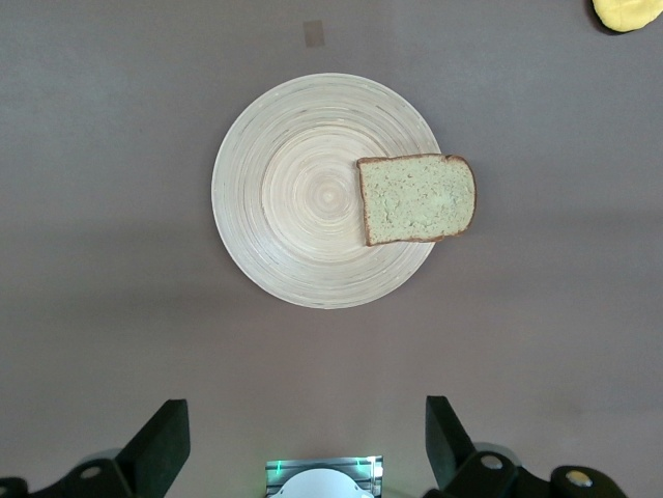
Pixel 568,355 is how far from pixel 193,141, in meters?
0.649 m
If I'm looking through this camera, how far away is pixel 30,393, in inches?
23.7 in
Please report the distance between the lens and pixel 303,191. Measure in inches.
21.3 in
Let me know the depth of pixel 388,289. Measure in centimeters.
55.8 cm
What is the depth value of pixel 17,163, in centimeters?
51.3 cm
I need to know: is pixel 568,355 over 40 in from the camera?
No
